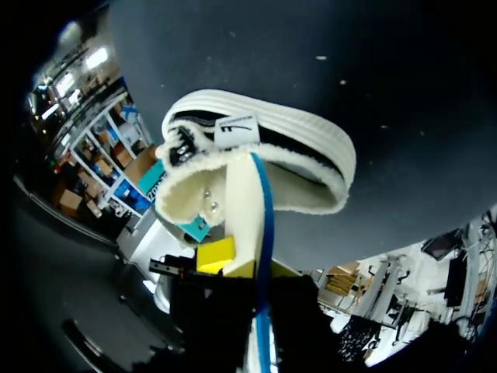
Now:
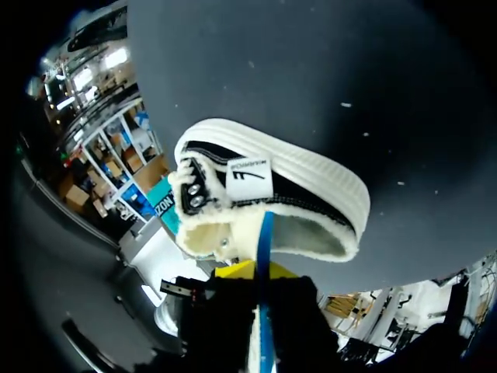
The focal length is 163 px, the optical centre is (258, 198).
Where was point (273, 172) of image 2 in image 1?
[259, 125]
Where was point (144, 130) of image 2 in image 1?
[130, 124]
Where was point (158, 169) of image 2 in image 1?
[148, 161]
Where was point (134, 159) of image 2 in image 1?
[123, 155]
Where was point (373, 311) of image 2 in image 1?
[373, 287]
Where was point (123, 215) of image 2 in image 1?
[117, 212]
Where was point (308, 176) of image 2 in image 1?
[293, 127]
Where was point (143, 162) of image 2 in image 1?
[132, 156]
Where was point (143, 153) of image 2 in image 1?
[131, 147]
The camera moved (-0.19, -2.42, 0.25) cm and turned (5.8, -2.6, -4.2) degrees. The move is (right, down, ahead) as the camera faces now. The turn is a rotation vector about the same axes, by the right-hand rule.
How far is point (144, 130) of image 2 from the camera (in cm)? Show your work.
Same point in image 1: (130, 124)
Lens distortion: too large to triangulate
Depth by eye ≈ 179.9 cm
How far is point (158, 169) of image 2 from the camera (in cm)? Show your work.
Same point in image 1: (148, 161)
Lens distortion: too large to triangulate
Depth by eye ≈ 206.5 cm
